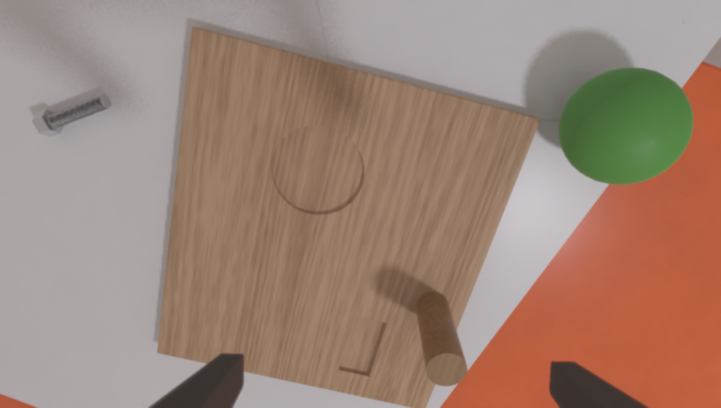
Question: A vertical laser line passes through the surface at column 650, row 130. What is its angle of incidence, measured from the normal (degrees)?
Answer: 10

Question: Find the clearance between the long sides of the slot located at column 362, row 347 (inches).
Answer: 0.8

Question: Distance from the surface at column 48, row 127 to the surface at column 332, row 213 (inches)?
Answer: 6.4

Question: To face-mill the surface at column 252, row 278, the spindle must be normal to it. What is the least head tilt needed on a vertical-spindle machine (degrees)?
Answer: 0

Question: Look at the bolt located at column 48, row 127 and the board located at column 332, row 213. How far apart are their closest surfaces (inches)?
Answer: 1.6

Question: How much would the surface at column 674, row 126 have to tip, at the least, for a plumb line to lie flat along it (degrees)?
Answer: 69

